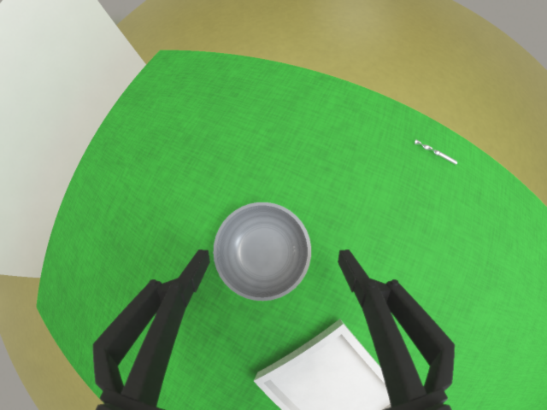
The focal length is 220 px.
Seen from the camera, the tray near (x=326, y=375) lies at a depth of one hundred seventy millimetres.
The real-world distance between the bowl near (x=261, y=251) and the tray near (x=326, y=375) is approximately one hundred forty-six millimetres.
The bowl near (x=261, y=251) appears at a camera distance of two hundred nine millimetres.
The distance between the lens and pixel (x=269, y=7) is one thousand six hundred fifty-six millimetres.
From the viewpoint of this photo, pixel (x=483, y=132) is one thousand forty-eight millimetres away.
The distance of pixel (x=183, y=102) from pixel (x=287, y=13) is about two thousand one hundred seventy-seven millimetres.
